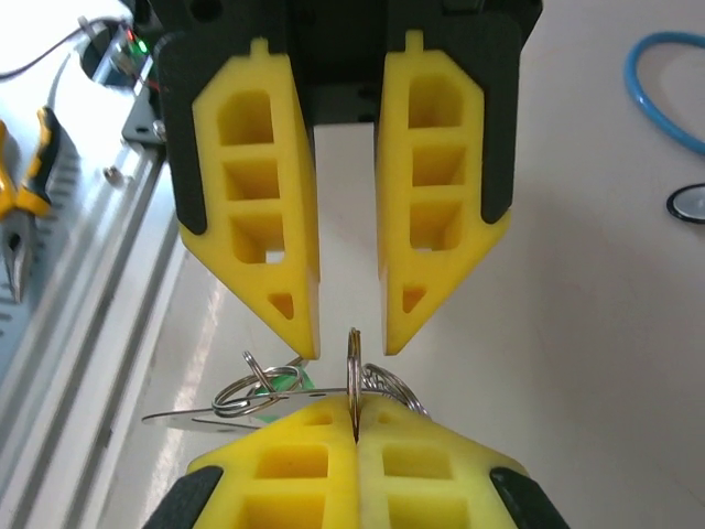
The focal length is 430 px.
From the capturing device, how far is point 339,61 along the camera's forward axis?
111 millimetres

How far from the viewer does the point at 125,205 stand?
1.055 ft

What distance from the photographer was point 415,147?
0.09 metres

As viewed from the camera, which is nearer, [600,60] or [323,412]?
[323,412]

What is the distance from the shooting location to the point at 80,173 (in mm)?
331

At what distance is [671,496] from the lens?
0.26 meters

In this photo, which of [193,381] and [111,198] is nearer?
[193,381]

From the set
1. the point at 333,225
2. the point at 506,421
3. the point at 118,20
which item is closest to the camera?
the point at 506,421

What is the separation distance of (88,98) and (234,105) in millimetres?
353

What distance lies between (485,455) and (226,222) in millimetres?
64

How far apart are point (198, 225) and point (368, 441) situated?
5.3 cm

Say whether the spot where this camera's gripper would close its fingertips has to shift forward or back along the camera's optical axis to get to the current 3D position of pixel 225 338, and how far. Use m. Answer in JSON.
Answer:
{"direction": "forward", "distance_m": 0.191}

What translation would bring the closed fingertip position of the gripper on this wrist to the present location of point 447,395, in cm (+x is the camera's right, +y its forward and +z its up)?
(6.1, 18.0, -4.9)

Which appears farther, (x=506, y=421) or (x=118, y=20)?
(x=118, y=20)

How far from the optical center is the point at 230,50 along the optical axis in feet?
0.28

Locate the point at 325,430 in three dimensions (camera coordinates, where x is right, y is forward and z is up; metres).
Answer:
(-0.004, 0.075, -0.029)

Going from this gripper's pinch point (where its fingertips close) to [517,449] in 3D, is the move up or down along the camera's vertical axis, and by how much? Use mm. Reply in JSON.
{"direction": "down", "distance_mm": 79}

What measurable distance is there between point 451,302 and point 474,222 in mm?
217

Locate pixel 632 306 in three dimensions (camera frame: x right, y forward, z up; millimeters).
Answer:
(197, 300, -30)

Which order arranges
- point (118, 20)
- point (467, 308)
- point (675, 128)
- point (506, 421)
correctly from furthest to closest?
1. point (118, 20)
2. point (675, 128)
3. point (467, 308)
4. point (506, 421)

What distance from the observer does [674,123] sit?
36.3 cm

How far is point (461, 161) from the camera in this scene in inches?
3.54

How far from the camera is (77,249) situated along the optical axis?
0.31 meters

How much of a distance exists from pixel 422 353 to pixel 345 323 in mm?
54

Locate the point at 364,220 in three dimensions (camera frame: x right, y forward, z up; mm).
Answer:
(10, 321, 32)

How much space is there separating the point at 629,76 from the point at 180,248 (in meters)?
0.40

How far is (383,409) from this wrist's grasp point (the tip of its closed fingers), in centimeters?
1.3
